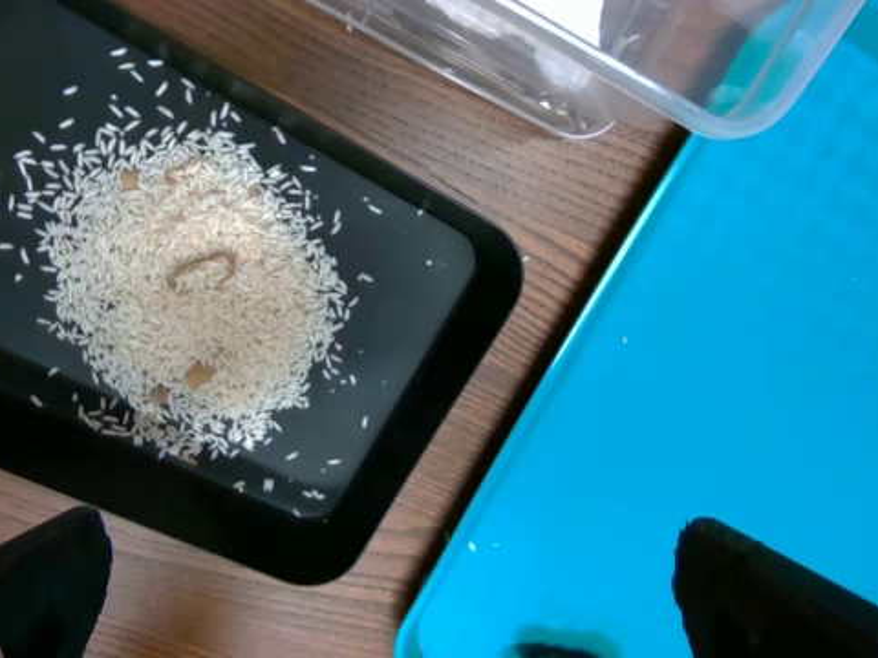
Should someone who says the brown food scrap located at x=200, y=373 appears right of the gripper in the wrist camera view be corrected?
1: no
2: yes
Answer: 2
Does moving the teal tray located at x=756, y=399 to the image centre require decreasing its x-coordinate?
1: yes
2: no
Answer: 1
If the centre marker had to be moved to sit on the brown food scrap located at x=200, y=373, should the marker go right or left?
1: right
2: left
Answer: 2
